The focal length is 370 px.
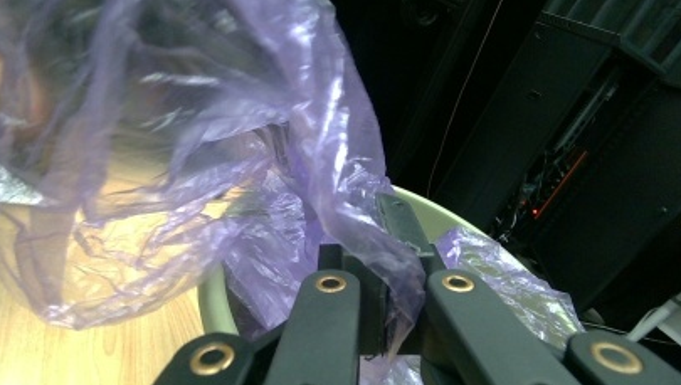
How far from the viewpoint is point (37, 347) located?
0.931 feet

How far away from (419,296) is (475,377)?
25 millimetres

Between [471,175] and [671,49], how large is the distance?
110.4cm

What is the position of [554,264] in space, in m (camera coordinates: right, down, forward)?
(1.066, 0.361, 1.812)

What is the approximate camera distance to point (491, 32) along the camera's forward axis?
136.1 centimetres

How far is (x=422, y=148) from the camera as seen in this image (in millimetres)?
1637

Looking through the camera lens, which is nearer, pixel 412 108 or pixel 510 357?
pixel 510 357

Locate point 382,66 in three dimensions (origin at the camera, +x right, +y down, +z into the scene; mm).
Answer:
(174, -523, 1518)

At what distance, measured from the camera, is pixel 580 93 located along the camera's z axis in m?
1.33

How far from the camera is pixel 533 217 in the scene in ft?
6.45

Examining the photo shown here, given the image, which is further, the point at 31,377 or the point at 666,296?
the point at 666,296

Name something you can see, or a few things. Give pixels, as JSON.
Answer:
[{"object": "purple bag", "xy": [194, 162]}]

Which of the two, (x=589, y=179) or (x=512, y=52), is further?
(x=589, y=179)

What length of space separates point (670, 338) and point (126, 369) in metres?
2.14

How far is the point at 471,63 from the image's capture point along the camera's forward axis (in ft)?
4.67

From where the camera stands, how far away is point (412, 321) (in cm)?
7.7

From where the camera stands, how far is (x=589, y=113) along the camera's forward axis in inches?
69.45

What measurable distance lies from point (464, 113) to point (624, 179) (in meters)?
0.77
